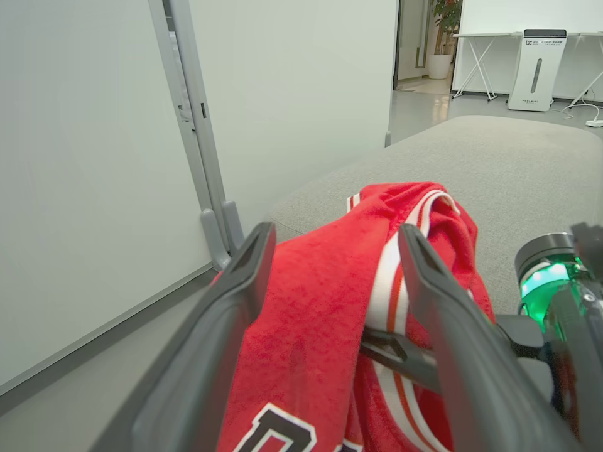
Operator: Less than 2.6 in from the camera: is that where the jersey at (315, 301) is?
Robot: No.
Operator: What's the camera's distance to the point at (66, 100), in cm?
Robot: Approximately 54.8 cm.
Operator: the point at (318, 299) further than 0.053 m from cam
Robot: Yes.
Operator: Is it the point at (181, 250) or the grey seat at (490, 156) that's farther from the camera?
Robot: The point at (181, 250).
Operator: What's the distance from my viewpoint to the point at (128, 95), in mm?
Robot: Approximately 618 mm.
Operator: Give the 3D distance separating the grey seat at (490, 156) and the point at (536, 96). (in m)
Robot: Approximately 2.964 m.
